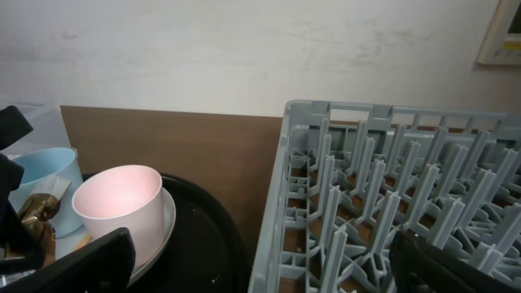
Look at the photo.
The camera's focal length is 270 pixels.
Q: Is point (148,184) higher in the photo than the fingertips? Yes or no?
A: Yes.
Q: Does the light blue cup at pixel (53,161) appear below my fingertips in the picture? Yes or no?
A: No.
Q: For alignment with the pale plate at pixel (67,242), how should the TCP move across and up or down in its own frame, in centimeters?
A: It's 22 cm left and 15 cm down.
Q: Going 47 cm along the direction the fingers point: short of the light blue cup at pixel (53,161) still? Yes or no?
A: no
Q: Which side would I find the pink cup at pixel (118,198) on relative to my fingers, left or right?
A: That's left.
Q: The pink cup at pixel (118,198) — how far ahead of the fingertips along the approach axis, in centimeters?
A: Estimated 15 cm.
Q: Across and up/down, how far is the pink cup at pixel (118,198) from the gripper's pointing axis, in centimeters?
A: Move the gripper 15 cm left and 9 cm down.
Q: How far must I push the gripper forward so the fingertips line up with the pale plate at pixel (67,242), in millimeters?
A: About 150 mm along the axis.
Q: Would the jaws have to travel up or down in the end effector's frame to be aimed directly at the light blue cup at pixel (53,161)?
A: Move down.
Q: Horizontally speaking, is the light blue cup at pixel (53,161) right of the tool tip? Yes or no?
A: no
